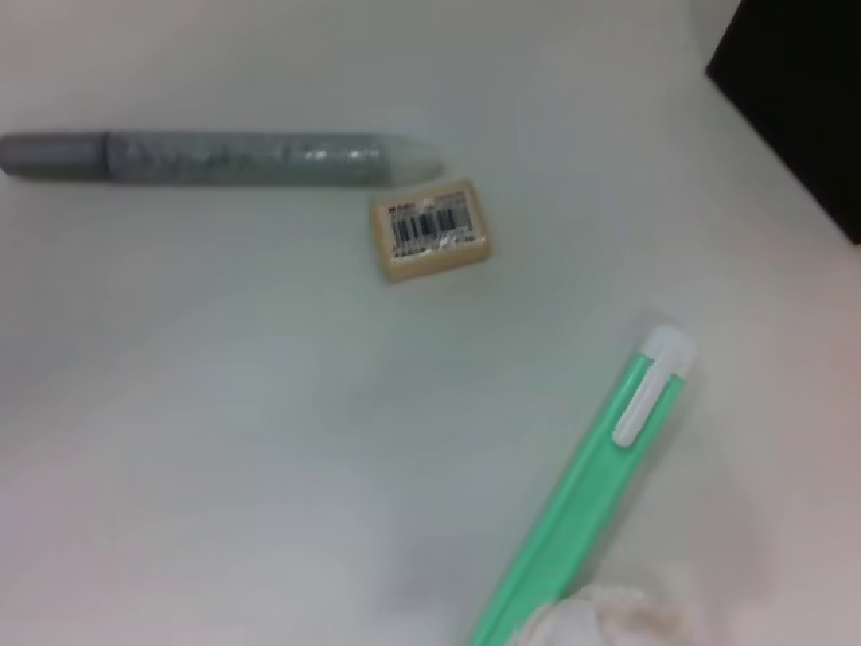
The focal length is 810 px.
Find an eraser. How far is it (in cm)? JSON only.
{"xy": [428, 232], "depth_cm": 23.1}
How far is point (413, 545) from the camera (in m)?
0.22
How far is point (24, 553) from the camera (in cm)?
21.9
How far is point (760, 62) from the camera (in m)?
0.23
